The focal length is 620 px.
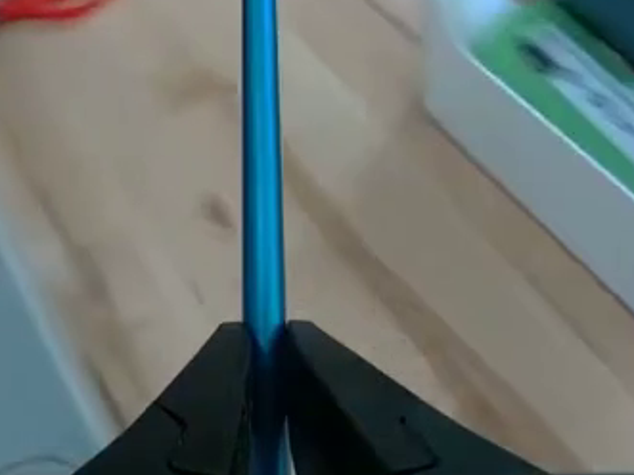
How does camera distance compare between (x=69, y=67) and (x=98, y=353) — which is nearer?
(x=98, y=353)

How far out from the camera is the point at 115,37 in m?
0.360

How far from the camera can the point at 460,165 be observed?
0.309 meters

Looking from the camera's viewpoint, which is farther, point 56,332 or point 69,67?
point 69,67

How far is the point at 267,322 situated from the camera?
105mm

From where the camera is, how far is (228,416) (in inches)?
2.74

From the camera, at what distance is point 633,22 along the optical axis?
0.842ft

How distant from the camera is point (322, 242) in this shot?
28.8cm

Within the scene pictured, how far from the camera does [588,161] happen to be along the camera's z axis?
0.791ft

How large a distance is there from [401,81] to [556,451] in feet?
0.623

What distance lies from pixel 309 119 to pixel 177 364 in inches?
5.60

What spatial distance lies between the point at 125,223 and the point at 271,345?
21.1 centimetres

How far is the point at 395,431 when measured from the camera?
0.068 meters

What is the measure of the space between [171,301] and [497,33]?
18.4 cm

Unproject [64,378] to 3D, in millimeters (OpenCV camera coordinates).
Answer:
(-109, 61, 255)

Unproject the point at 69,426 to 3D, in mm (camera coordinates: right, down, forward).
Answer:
(-102, 78, 244)

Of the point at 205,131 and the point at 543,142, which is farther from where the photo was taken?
the point at 205,131

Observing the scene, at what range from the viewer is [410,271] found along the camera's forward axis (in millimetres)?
281

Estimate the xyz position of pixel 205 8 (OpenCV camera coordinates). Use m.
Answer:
(-0.067, -0.136, 0.369)

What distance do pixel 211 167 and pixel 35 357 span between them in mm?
124

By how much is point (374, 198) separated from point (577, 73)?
9.5 cm
